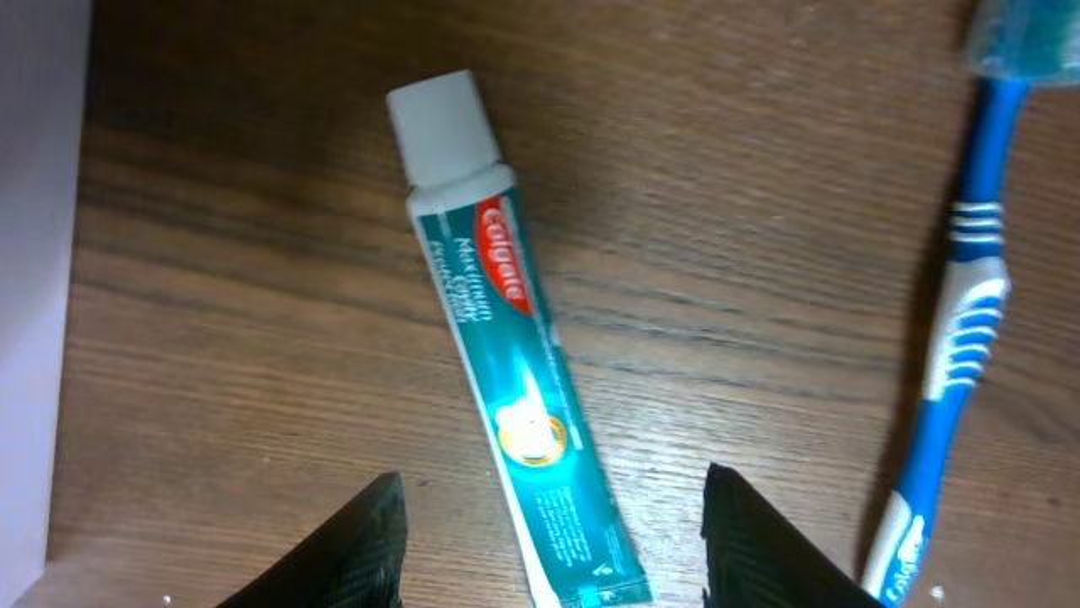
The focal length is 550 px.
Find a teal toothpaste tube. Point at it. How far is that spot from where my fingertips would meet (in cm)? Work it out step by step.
Where the fingertips would meet: at (534, 503), depth ≈ 9.5 cm
Teal toothpaste tube: at (583, 568), depth ≈ 13.7 cm
Ahead = object depth - fingertip depth = 13.7 - 9.5 = 4.2 cm
Right of the fingertips ≈ 1.2 cm
Down from the fingertips ≈ 3.2 cm
Straight-line distance = sqrt(ahead^2 + right^2 + down^2) = sqrt(4.2^2 + 1.2^2 + 3.2^2) = 5.4 cm
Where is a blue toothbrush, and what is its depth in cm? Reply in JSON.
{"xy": [1025, 32], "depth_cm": 11.3}
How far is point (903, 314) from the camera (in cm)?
14.4
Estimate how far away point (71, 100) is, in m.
0.109
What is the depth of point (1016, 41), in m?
0.115
